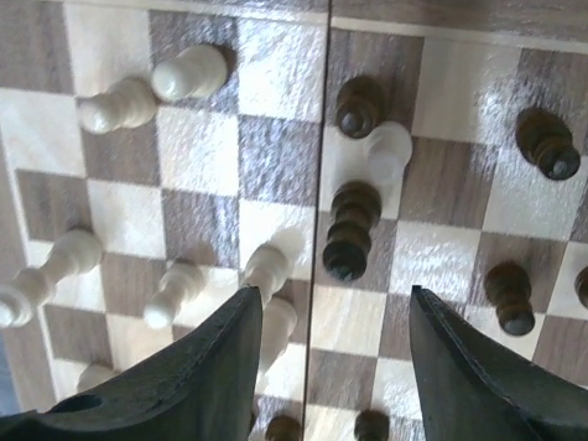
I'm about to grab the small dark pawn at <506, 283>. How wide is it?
About 0.013 m, judging by the image.

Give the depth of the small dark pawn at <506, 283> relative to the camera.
About 0.185 m.

